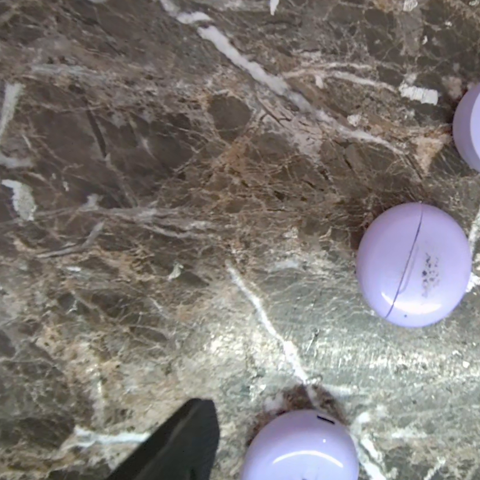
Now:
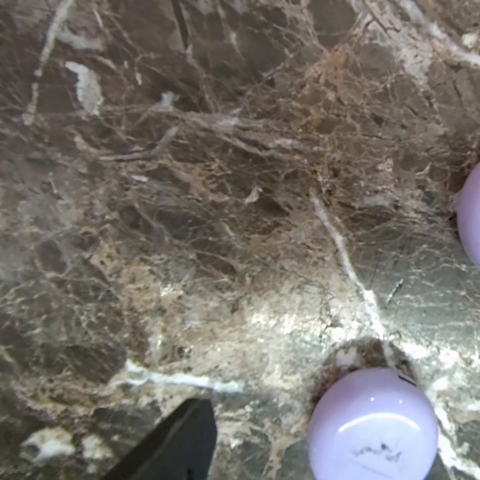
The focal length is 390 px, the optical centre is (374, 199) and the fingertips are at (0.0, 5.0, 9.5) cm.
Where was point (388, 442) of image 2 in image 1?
[308, 477]
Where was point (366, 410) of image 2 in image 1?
[288, 450]
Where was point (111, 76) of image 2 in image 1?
[41, 187]
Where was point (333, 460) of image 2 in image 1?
out of view
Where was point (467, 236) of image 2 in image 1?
[364, 288]
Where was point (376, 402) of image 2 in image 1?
[298, 442]
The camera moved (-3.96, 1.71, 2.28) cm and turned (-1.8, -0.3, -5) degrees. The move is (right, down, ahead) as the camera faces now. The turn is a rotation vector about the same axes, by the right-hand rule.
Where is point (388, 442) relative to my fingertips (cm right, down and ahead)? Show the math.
Match in image 1: (308, 477)
Lens distortion: small
Corrected for the turn = (308, 477) rotated by (1.8, 0.3, 5) degrees = (289, 452)
Parallax in x = 289 - 388 = -99 px
Pixels from centre = 289 - 374 = -85 px
Depth = (focal length * move right - pixels from centre * move ahead) / parallax = (390 * (-3.96) - (-85) * 2.28) / (-99) = (-1544.4 - (-193.8)) / (-99) = -1350.6 / (-99) = 13.6 cm
Right of the camera ~ 0.5 cm
Down from the camera ~ 7.9 cm
Offset = (right, down, depth) - fingertips = (0.5, 7.9, 13.6) - (0.0, 5.0, 9.5) = (0.5, 2.9, 4.1) cm
Is that point where the fingertips would close? no
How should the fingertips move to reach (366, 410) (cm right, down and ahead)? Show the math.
Match in image 1: (288, 450)
Lens distortion: small
Corrected for the turn = (288, 450) rotated by (1.8, 0.3, 5) degrees = (271, 425)
Parallax in x = 271 - 366 = -95 px
Pixels from centre = 271 - 374 = -103 px
Depth = (focal length * move right - pixels from centre * move ahead) / parallax = (390 * (-3.96) - (-103) * 2.28) / (-95) = (-1544.4 - (-234.84)) / (-95) = -1309.56 / (-95) = 13.8 cm
Right of the camera ~ -0.3 cm
Down from the camera ~ 7.0 cm
Offset = (right, down, depth) - fingertips = (-0.3, 7.0, 13.8) - (0.0, 5.0, 9.5) = (-0.3, 2.0, 4.3) cm
Is that point where the fingertips would close? no
